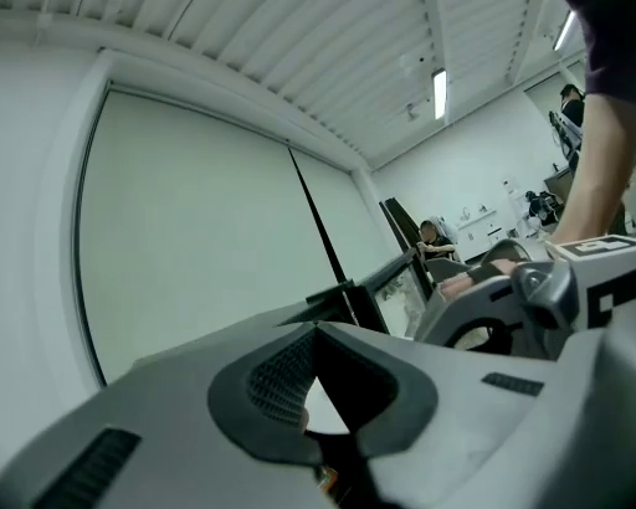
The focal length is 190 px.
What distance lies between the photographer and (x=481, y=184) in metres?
2.967

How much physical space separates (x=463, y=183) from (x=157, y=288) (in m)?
4.771

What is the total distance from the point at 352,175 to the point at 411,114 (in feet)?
5.169

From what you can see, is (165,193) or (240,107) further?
(240,107)

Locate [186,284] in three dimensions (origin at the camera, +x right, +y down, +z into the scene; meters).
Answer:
(-0.592, 0.152, 0.754)

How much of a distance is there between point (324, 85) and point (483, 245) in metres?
3.913

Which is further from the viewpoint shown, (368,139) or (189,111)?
(368,139)

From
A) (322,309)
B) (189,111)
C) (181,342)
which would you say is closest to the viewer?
(322,309)

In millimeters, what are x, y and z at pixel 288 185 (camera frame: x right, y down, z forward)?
(-284, -665, 1714)

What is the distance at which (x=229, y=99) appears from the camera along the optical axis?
44.96 inches

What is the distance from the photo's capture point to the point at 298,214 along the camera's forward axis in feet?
5.492

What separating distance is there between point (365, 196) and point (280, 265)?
2735mm

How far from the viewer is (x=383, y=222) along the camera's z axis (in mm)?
3375

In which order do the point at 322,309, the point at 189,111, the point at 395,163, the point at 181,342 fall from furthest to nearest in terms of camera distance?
the point at 395,163 > the point at 189,111 > the point at 181,342 > the point at 322,309

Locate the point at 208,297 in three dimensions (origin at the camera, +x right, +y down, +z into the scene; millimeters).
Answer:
(-520, 215, 818)

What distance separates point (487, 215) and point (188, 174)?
4591 millimetres

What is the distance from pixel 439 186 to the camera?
343.0 cm

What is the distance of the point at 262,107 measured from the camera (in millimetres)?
1407

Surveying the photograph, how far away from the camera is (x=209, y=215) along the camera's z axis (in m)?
0.958

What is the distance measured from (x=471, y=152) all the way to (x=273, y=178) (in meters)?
4.191

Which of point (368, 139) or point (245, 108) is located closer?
point (245, 108)

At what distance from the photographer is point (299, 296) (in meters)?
1.322

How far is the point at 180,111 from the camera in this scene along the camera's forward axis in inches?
36.88
